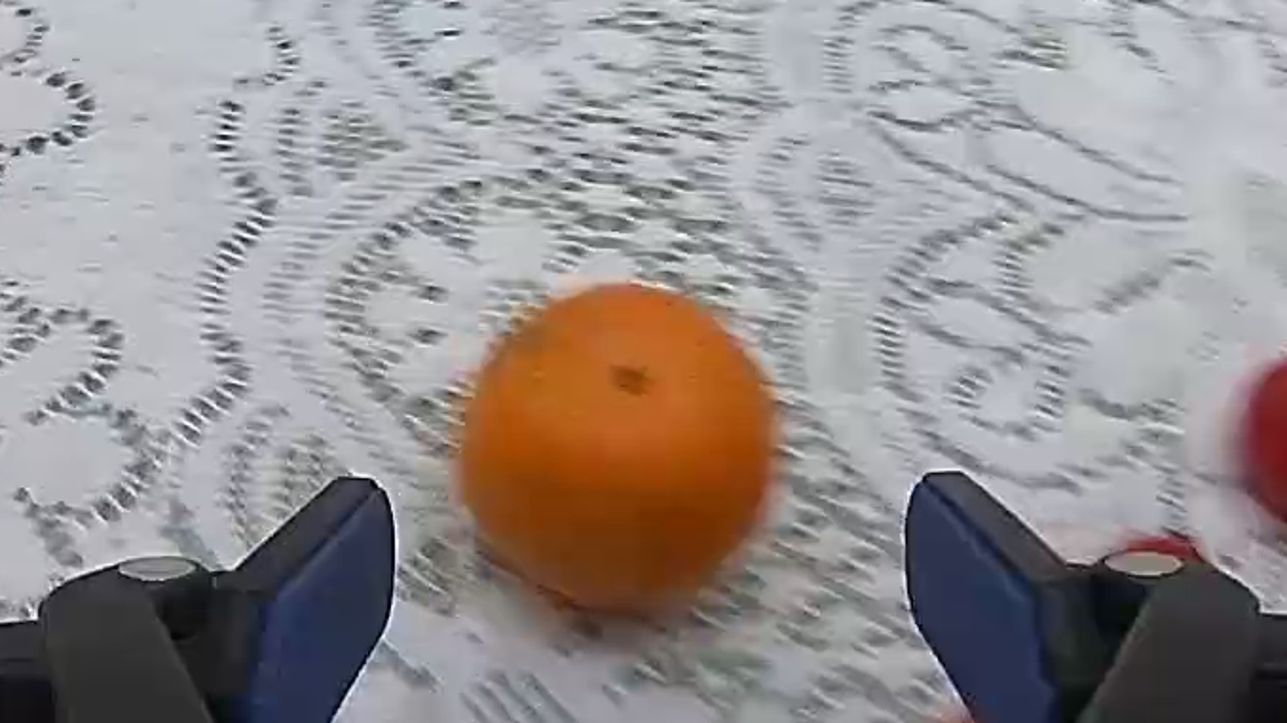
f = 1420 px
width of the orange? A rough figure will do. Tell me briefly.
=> A gripper closing on the orange needs an opening of about 2 in.
